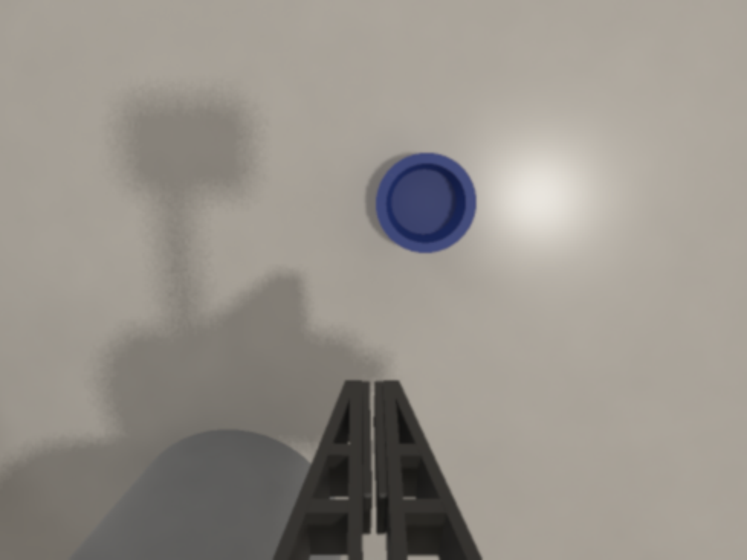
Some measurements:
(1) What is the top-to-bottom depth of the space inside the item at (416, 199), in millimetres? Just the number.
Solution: 17
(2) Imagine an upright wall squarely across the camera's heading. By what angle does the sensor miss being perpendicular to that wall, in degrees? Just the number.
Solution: 11
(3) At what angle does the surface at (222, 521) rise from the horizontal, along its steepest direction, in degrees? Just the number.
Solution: 90
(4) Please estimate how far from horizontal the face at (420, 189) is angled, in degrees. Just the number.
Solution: 0
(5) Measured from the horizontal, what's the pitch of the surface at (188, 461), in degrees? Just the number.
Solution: 89
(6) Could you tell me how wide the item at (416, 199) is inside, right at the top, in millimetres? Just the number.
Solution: 36
